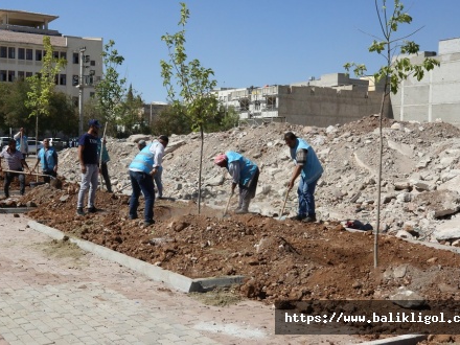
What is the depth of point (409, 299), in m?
5.967
